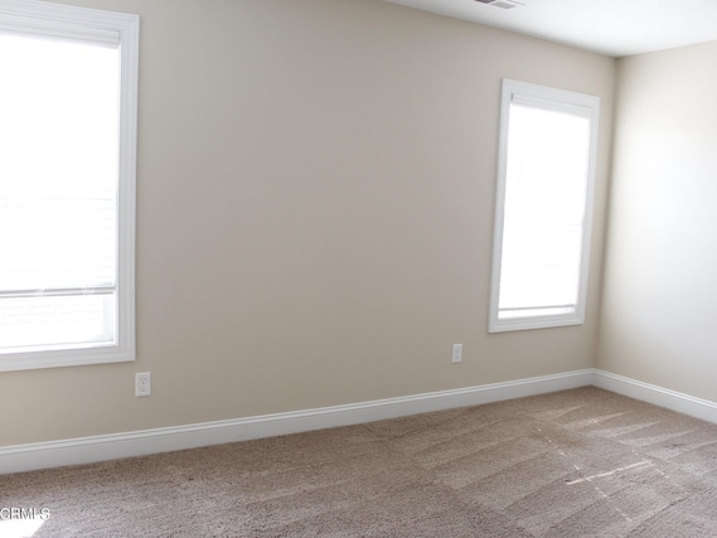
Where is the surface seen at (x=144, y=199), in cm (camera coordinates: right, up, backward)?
(-110, 36, -326)

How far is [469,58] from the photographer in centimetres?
426

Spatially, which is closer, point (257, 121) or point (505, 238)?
point (257, 121)

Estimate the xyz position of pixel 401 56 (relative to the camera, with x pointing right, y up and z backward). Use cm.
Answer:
(26, 132, -399)

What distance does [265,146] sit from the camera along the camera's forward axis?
140 inches

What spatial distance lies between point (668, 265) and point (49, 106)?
414cm

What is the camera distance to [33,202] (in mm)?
3064

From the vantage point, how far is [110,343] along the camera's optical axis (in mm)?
3268

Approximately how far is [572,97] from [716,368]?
215 centimetres

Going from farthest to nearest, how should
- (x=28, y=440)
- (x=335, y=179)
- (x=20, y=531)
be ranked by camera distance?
(x=335, y=179) → (x=28, y=440) → (x=20, y=531)

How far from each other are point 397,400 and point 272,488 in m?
1.33

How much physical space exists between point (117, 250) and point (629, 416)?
11.5 ft

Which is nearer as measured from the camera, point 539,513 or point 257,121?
point 539,513

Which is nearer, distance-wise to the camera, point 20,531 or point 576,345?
point 20,531

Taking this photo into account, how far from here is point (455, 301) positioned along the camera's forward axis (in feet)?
14.4

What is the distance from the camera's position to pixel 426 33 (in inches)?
160

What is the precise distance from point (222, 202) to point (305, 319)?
854 millimetres

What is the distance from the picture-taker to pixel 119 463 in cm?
326

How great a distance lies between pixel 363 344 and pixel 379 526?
1.41 meters

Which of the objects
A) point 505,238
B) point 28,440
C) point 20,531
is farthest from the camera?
point 505,238

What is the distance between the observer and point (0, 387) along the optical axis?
302 cm

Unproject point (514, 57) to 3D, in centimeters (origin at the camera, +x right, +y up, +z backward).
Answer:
(108, 146, -446)

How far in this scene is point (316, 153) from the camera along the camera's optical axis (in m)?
3.75
